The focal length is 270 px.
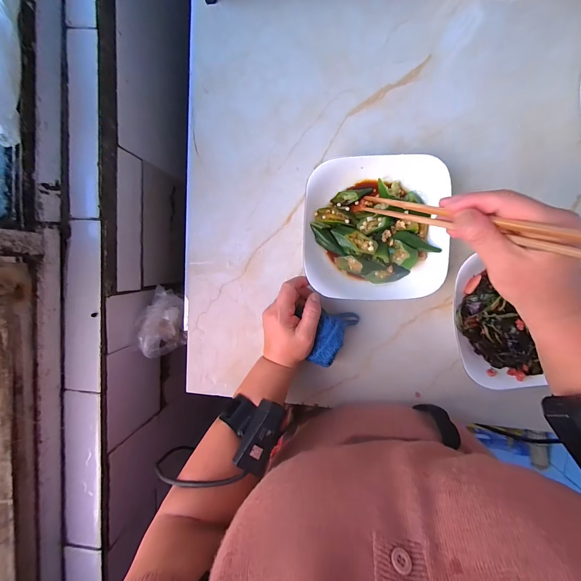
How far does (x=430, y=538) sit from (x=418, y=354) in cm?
25.0

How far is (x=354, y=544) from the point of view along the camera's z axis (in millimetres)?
165

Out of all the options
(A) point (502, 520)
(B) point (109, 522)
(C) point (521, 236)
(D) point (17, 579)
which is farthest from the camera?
(B) point (109, 522)

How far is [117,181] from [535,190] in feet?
1.823

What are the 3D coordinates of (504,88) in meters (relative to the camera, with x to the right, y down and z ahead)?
(0.266, -0.252, 0.340)

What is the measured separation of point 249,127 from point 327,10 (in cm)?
17.6

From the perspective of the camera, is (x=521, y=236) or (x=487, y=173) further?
(x=487, y=173)

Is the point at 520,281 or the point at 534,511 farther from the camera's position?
the point at 520,281

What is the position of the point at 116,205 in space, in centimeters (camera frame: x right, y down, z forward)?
(-24.4, -11.9, 38.3)

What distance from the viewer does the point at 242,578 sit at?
0.539ft

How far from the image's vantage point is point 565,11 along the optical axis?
1.048 feet

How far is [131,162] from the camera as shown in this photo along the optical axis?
0.403 meters

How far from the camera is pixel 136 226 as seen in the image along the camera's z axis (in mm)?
421

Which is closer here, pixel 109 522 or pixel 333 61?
pixel 333 61

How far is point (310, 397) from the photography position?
0.412 metres

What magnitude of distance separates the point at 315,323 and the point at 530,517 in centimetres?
23.0

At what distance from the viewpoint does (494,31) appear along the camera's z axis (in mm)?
338

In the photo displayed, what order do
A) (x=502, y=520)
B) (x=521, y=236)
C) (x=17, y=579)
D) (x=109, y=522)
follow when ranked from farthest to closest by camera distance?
(x=109, y=522) → (x=17, y=579) → (x=521, y=236) → (x=502, y=520)

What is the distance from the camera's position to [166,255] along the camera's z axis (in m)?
0.501

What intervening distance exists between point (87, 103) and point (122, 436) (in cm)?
49.1

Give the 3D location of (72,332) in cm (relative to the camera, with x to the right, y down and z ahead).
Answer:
(-30.2, 5.9, 37.9)

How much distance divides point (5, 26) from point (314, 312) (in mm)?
455

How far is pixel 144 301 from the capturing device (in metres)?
0.448
